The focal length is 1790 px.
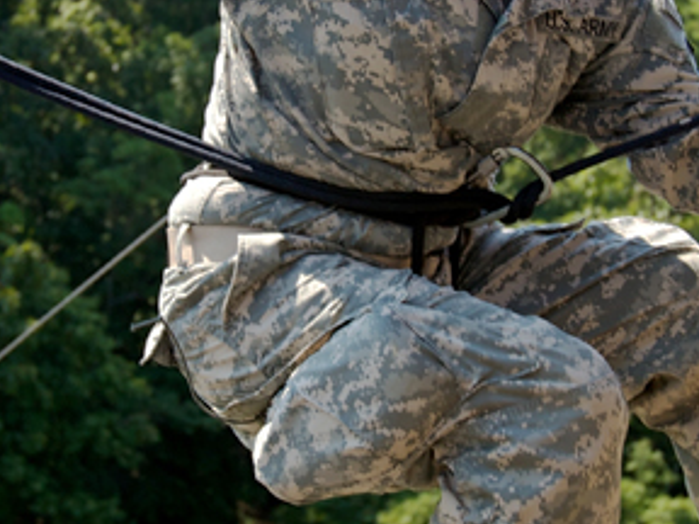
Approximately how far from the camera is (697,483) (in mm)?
3371

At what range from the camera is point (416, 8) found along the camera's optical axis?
10.6 ft

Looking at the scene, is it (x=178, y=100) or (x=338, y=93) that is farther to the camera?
(x=178, y=100)

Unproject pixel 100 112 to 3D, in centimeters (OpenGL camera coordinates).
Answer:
(-51, 31, -367)

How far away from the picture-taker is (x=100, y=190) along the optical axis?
25.3 m

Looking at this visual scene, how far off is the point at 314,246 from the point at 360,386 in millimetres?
409

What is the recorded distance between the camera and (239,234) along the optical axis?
3320 millimetres

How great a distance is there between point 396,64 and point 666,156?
58 cm

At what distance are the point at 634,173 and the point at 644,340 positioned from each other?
1.42 ft

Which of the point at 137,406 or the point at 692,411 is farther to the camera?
the point at 137,406

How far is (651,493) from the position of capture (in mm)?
20194

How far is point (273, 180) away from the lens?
330 centimetres

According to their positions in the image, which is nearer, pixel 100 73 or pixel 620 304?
pixel 620 304

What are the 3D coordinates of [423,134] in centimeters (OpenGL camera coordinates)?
(14, 24, -331)

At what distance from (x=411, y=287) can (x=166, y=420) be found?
23.5 metres

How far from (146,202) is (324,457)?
22388 mm

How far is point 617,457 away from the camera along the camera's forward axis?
9.93 feet

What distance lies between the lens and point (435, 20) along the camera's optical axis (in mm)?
3246

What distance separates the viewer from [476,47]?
10.8 ft

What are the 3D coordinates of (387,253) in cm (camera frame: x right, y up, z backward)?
(7, 2, -335)

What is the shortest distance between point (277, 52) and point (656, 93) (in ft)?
2.48
